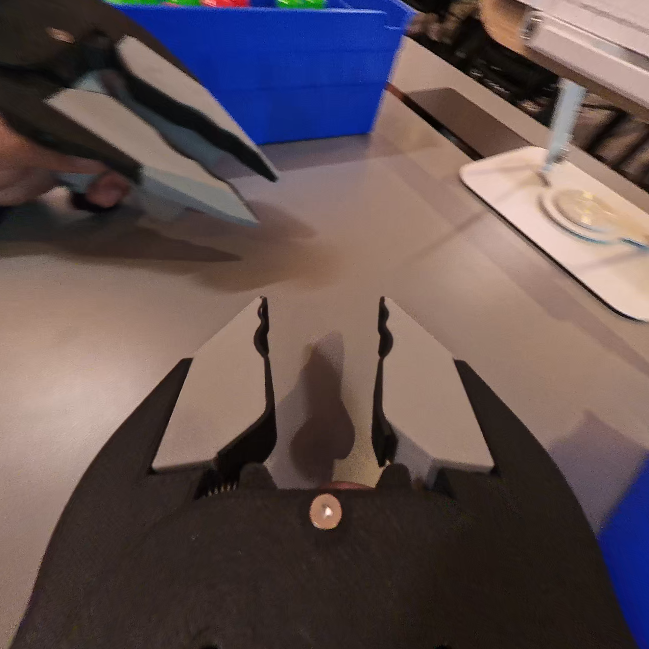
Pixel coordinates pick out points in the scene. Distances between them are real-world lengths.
Determine the distance from the spot at pixel (13, 248) to the spot at pixel (58, 39).
around 14.6 cm
Based on this photo, what's the distance between the spot at pixel (194, 25) and the spot at pixel (157, 154)?
around 13.6 cm
Tell me the distance between the camera and the spot at pixel (194, 25).
around 19.6 cm
Compute the depth of the spot at pixel (157, 154) in camera coordinates.
around 14.4 cm
i need the depth for the spot at pixel (13, 248)
around 19.8 cm
Along the viewing direction, how far away is the spot at pixel (42, 447)?
around 14.1 cm
Given 10 cm, is the spot at pixel (359, 192) nearer the camera than that? Yes or no?
no
